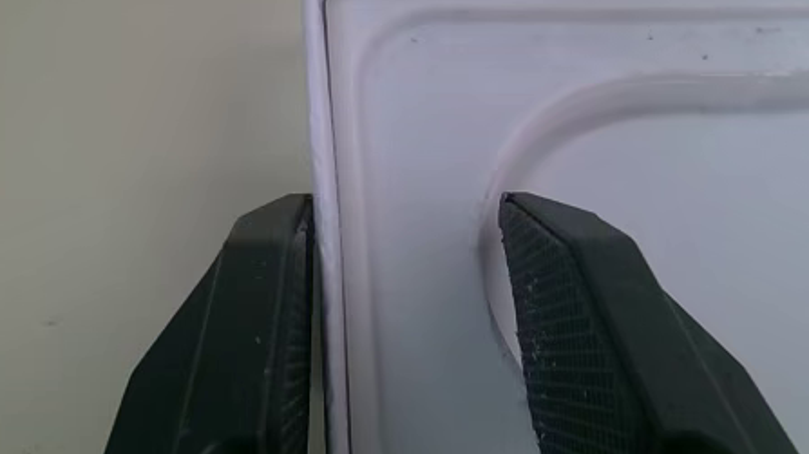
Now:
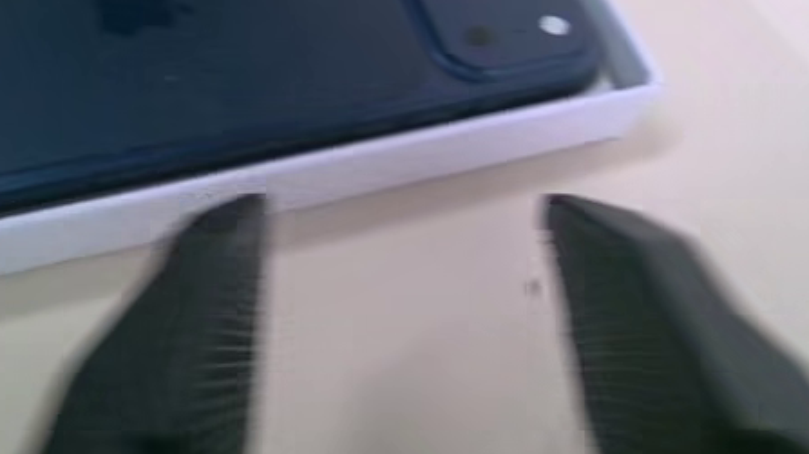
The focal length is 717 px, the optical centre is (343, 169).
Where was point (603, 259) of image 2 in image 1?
on the gripper
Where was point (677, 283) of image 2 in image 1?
on the gripper
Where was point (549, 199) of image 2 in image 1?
on the gripper
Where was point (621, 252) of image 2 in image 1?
on the gripper
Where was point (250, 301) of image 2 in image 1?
on the gripper
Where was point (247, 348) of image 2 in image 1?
on the gripper
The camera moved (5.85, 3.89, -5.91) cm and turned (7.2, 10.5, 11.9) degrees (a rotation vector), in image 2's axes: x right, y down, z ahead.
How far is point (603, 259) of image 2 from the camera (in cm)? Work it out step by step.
Match in image 1: it moves with the camera, so can't triangulate
Estimated depth ≈ 8.1 cm
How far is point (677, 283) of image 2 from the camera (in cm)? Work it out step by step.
Match in image 1: it moves with the camera, so can't triangulate
Estimated depth ≈ 7.0 cm
